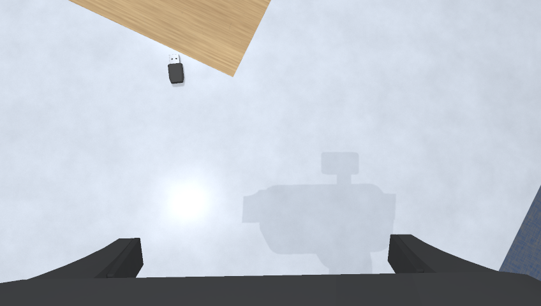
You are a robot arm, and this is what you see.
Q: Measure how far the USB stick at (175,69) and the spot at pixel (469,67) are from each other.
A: 15.1 inches
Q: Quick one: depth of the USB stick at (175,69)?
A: 15.4 inches
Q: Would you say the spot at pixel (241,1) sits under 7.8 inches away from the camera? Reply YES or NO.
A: NO
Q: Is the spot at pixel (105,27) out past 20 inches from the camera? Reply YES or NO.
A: NO
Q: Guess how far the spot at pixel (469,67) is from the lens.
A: 16.7 inches
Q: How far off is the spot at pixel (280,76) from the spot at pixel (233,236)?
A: 8.2 inches
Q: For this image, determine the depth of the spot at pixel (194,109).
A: 15.5 inches
